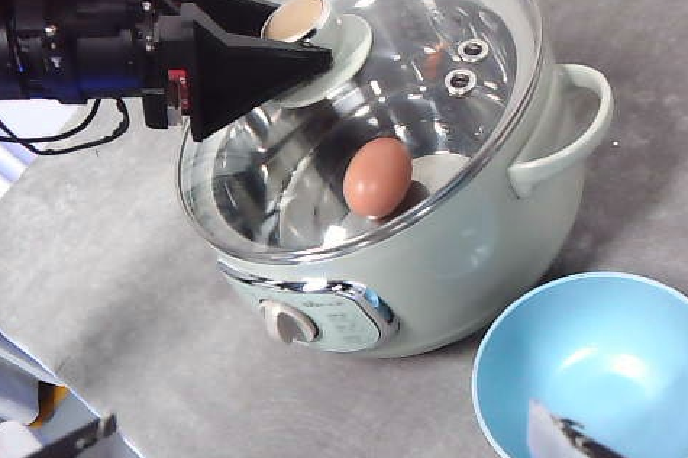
Across, is the reddish-brown egg located at (378, 177) bigger than 10 centimetres?
No.

Is the steamer located at (464, 279) nearer the camera than the reddish-brown egg located at (378, 177), or is it the reverse?
The steamer.

For this image, determine the depth of the plate located at (603, 358).
36.7 centimetres.

